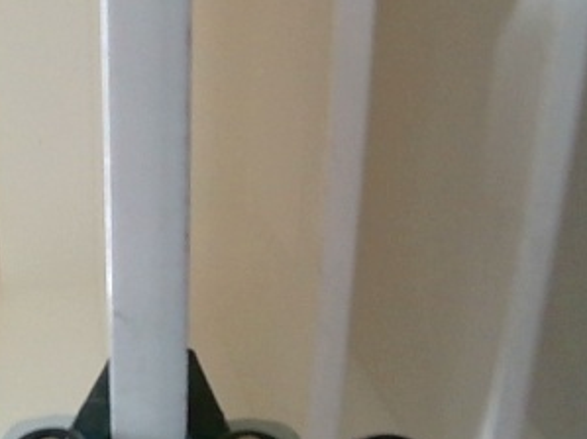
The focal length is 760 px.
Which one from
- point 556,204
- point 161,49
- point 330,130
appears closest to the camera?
point 161,49

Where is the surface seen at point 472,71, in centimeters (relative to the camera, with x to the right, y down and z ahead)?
(6.3, -5.3, 27.4)

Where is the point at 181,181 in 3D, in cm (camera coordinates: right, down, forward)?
(-1.7, -0.6, 11.7)

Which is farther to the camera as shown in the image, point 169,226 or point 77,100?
point 77,100

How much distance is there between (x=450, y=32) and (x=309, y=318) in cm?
10.9

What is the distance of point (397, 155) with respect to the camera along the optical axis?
317 mm

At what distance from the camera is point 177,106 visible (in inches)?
4.44

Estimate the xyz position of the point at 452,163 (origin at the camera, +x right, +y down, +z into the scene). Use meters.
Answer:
(0.060, -0.022, 0.298)

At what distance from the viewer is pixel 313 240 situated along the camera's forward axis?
24.9 centimetres

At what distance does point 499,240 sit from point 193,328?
0.168m

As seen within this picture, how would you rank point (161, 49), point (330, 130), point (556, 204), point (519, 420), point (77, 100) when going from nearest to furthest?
point (161, 49) < point (330, 130) < point (556, 204) < point (519, 420) < point (77, 100)

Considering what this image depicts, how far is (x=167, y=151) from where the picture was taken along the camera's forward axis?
4.52 inches

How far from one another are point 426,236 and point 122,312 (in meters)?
0.216

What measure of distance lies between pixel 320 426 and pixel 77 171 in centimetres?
20.4

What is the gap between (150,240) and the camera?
0.119 m

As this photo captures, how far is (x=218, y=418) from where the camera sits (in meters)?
0.136

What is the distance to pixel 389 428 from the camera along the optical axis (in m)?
0.365

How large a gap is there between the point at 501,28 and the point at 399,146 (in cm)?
7.1

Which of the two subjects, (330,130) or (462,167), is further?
(462,167)

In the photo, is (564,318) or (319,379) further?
(564,318)

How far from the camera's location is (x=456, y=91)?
283mm

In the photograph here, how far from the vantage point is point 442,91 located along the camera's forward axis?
0.286m

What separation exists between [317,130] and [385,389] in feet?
0.578
